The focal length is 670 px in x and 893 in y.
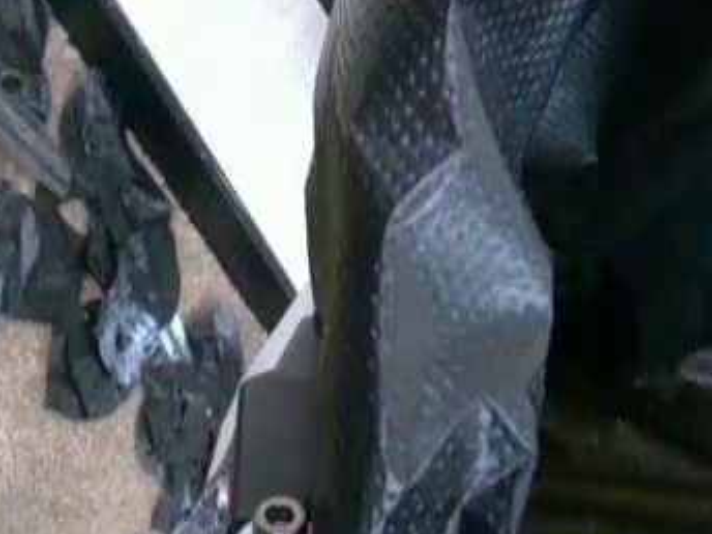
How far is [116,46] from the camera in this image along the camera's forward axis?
1.545ft

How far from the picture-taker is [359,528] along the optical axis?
0.080 meters

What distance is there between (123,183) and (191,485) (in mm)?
185

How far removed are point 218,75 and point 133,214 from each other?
106 mm

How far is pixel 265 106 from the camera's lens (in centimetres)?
47.0

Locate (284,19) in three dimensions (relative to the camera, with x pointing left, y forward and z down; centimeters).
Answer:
(4.6, 42.8, -11.4)

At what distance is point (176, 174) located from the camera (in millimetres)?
527

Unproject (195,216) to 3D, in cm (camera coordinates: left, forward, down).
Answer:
(13.3, 54.9, -3.1)

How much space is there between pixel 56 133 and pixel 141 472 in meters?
0.196

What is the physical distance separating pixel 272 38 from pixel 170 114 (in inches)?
4.01

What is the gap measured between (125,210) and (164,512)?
0.579 feet

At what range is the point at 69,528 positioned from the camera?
432 millimetres

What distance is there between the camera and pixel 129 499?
0.478 m

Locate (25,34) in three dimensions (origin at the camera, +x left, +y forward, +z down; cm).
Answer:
(22.3, 44.5, -11.8)

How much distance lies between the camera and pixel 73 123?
46.7 cm

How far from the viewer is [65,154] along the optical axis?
45.5 cm

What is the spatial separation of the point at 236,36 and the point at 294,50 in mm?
41

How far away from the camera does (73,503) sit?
437 millimetres
